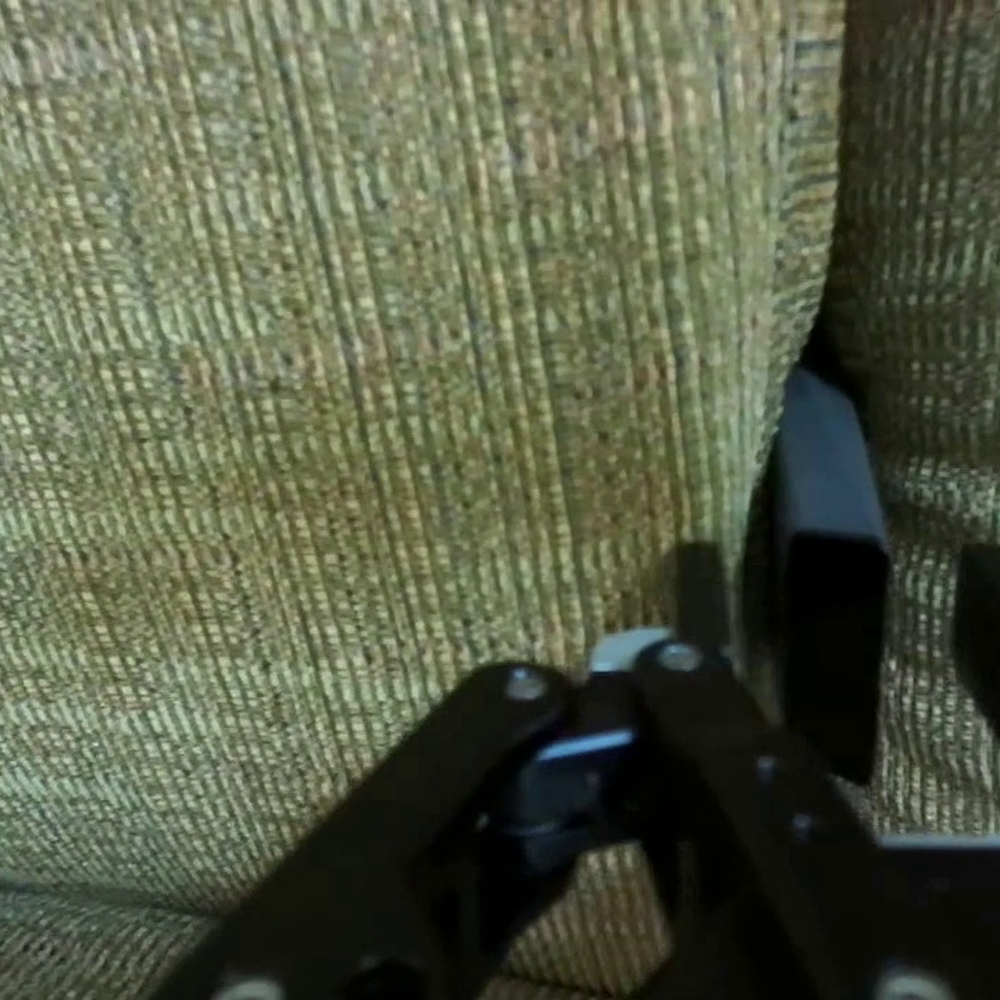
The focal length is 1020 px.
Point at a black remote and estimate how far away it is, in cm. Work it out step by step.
Pixel: (832, 556)
Endpoints: (774, 574), (890, 576)
Size in pixels = √((890 − 774)² + (576 − 574)²) = 116 px
Physical size ≈ 1.8 cm
Distance from the camera = focal length × physical size / size in pixels = 1020 × 1.8 / 116 = 15.8 cm
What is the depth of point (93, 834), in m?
0.221
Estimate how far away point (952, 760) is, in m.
0.218
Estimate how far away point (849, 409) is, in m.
0.201
